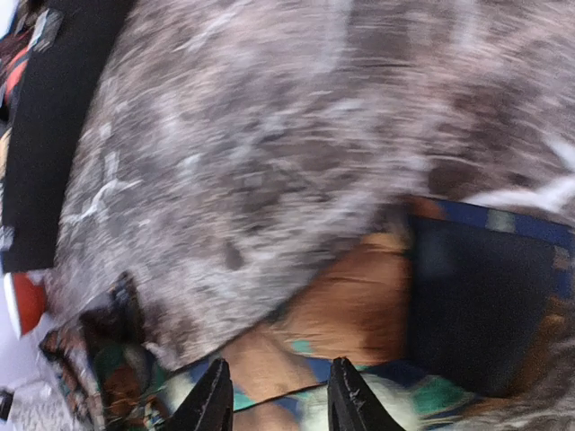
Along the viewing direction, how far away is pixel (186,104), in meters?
Approximately 0.159 m.
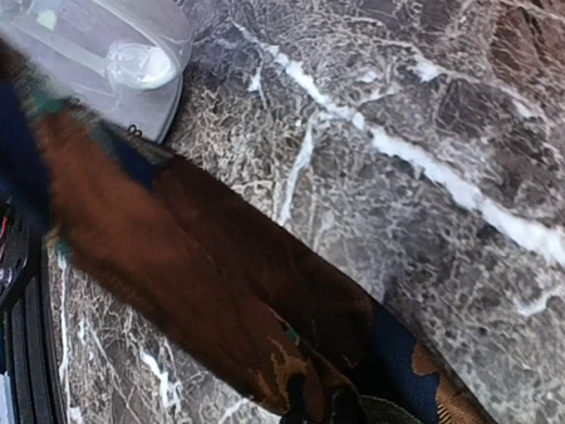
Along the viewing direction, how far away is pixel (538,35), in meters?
Approximately 0.094 m.
